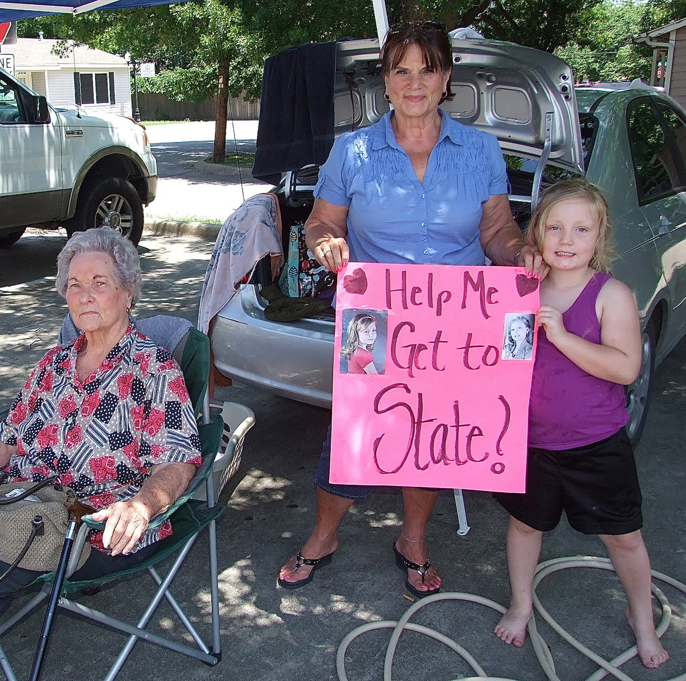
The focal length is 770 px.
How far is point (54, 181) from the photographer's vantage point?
24.5 feet

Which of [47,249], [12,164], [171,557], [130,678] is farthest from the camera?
[47,249]

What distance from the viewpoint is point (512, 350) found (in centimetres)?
241

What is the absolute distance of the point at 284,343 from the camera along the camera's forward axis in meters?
3.40

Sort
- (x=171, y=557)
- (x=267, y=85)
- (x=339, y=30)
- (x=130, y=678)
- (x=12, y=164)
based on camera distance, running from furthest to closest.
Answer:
(x=339, y=30), (x=12, y=164), (x=267, y=85), (x=171, y=557), (x=130, y=678)

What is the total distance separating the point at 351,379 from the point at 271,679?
1.00 meters

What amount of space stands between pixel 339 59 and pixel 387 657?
2592 mm

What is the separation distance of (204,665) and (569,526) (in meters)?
1.69

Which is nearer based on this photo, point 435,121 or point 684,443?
point 435,121

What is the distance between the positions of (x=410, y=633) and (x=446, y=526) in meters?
0.77

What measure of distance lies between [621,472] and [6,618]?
2168 mm

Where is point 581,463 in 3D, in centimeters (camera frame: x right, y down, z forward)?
(74, 38, 239)

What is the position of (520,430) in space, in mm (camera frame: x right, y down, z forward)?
(563, 284, 2441)

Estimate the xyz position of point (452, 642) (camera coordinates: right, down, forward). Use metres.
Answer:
(0.36, 1.00, 2.55)

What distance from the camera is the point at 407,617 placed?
8.71 ft

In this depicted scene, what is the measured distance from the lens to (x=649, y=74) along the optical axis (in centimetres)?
4044

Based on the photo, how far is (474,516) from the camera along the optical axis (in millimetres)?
3459

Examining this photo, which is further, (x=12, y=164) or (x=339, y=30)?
(x=339, y=30)

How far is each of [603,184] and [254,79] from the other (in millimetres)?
12861

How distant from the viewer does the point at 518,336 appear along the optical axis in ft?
7.87

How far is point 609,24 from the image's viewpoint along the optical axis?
44.5 metres

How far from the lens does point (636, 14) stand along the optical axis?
52.3 metres

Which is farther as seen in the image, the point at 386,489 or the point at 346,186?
the point at 386,489
